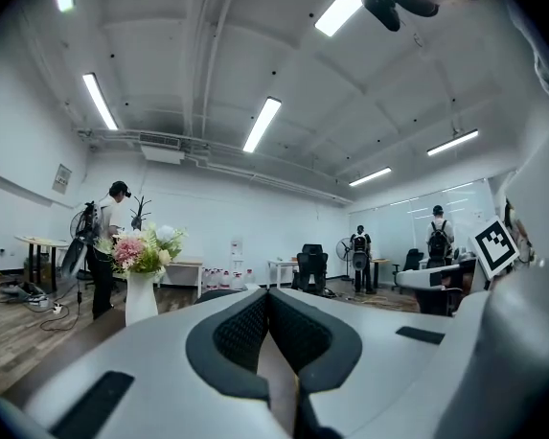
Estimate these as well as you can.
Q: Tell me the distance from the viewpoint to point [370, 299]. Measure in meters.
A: 2.412 m
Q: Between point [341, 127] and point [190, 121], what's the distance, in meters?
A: 3.159 m
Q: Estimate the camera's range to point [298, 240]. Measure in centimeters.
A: 395.0 cm
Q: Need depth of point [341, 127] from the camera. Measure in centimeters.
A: 282.5 cm
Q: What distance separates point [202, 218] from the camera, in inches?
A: 116.3 in
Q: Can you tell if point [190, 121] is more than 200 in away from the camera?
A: no
